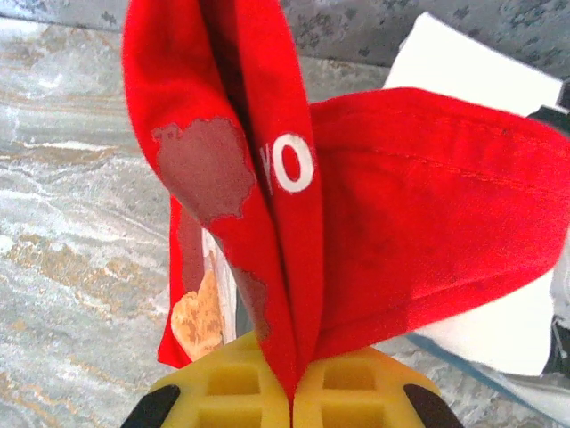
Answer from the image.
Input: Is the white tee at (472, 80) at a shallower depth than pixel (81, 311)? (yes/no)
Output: Yes
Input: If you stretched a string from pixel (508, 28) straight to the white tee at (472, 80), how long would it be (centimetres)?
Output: Roughly 11 cm
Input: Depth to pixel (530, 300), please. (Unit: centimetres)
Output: Roughly 20 cm
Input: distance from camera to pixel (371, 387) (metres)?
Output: Roughly 0.07 m
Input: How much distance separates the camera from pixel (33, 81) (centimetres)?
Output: Roughly 29 cm
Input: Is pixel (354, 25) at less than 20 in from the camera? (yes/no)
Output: Yes
